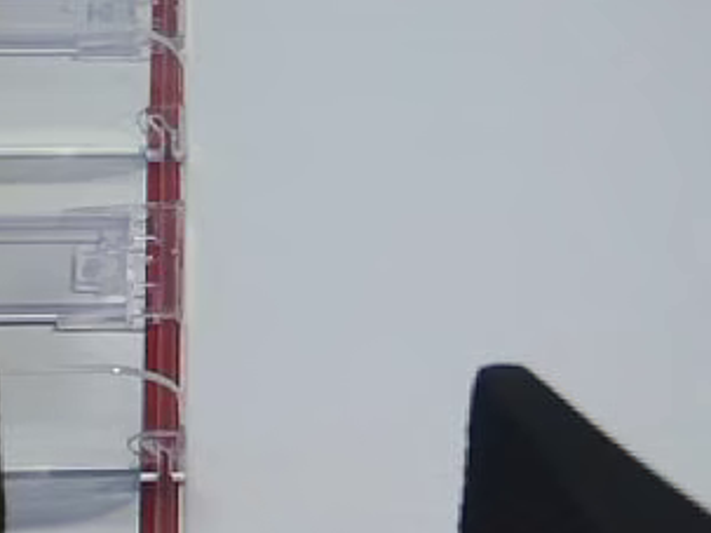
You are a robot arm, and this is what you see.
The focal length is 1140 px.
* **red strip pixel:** [165, 245]
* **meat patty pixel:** Not in this picture.
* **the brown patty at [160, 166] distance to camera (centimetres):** Not in this picture.
